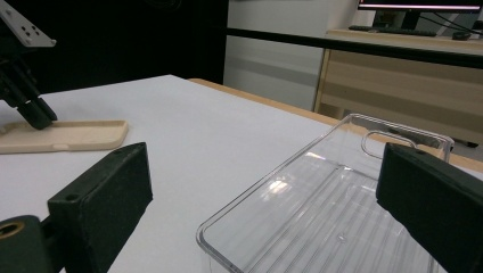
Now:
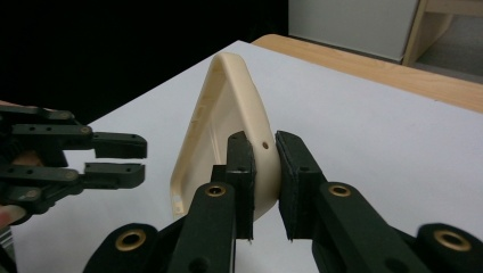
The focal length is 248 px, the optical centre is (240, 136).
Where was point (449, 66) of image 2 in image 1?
hidden
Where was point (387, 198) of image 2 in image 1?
[245, 147]
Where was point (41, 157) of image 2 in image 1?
out of view
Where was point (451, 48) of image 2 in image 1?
hidden
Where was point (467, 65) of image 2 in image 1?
hidden
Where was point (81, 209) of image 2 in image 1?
out of view
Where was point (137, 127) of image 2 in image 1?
[61, 105]
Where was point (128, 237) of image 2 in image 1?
on the gripper
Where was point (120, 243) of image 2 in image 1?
on the gripper
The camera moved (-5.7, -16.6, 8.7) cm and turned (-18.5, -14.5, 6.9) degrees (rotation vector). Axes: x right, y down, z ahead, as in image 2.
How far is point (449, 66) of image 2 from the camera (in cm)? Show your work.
Same point in image 1: hidden, so can't triangulate
Depth by eye ≈ 132.2 cm
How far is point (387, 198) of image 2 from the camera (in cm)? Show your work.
Same point in image 1: (245, 147)
Lens distortion: small
Corrected for the turn = (245, 147) rotated by (18.5, 14.5, -6.9) degrees = (308, 59)
Shift in y = 59 − 198 = -139 px
Pixels from centre = 59 − 136 = -77 px
Depth = (focal length × move down − pixels from centre × move ahead) / shift = (248 × (-16.6) − (-77) × 8.7) / (-139) = (-4116.8 − (-669.9)) / (-139) = -3446.9 / (-139) = 24.8 cm
